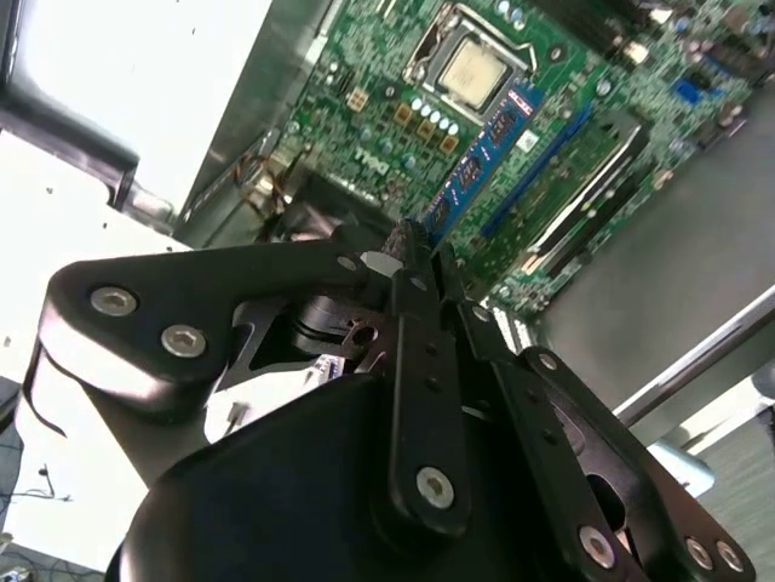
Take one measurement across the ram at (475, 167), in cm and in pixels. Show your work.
Actual size ≈ 5.5 cm
Edge pixels: (430, 234), (532, 86)
Apparent size = √((532 - 430)² + (234 - 86)²) = 180 px
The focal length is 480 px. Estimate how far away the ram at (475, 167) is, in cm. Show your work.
Depth = focal length · actual size / apparent size = 480 · 5.5 / 180 = 14.7 cm
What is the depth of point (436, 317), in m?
0.12
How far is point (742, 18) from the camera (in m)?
0.28
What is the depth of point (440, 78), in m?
0.30
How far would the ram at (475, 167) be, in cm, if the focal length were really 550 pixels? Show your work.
Depth = focal length · actual size / apparent size = 550 · 5.5 / 180 = 16.8 cm
